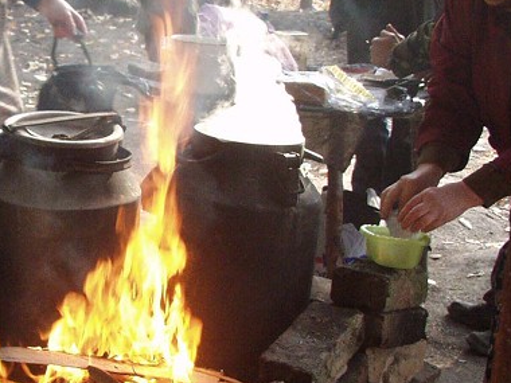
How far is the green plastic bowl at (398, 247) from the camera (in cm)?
383.0
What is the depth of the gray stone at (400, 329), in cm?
389.3
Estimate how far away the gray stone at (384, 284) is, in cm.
387.1
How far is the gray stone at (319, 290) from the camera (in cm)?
437.9
